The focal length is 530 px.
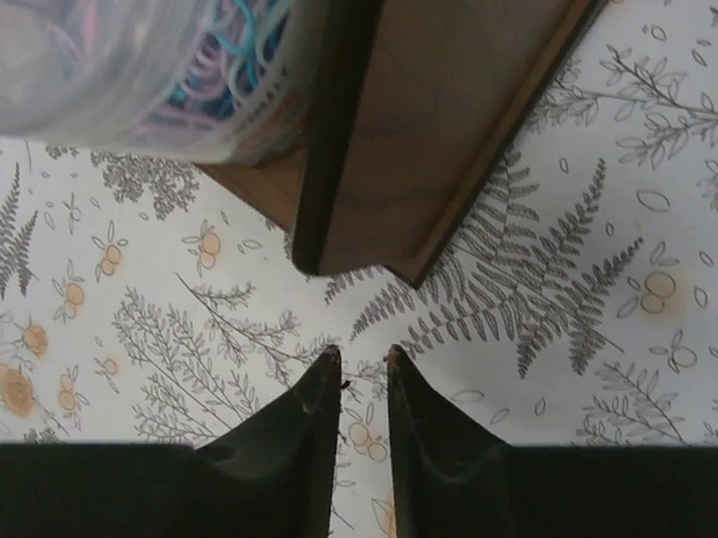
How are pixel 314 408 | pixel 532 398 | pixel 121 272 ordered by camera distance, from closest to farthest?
pixel 314 408, pixel 532 398, pixel 121 272

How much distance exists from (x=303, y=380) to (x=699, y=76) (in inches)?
5.81

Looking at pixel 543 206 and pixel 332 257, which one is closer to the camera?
pixel 332 257

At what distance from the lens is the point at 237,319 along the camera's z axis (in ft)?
0.772

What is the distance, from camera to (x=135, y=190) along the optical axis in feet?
0.830

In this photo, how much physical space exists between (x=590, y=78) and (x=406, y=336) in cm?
10.9

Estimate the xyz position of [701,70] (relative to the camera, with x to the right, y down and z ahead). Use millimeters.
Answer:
(103, -60, 157)

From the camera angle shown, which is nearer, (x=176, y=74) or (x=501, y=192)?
(x=176, y=74)

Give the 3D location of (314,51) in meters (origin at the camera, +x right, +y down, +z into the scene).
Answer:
(-0.008, -0.037, 0.090)

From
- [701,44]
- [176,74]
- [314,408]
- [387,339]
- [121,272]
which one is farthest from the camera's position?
[121,272]

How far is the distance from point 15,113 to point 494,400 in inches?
6.60

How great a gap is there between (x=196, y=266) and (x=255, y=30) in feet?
0.575

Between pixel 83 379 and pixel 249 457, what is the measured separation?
0.247 m

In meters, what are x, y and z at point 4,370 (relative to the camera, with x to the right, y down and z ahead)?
(-0.208, 0.059, 0.307)

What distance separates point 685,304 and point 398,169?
111 millimetres

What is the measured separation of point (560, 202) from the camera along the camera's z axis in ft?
0.580

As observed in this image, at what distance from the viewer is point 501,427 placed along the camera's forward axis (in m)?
0.191

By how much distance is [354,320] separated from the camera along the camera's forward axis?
21.2 centimetres

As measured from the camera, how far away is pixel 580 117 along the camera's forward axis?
17.2 centimetres

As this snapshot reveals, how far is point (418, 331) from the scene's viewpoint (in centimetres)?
20.1

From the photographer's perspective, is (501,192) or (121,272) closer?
(501,192)

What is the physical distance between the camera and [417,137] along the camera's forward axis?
11.5 centimetres

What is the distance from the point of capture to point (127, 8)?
0.069 metres
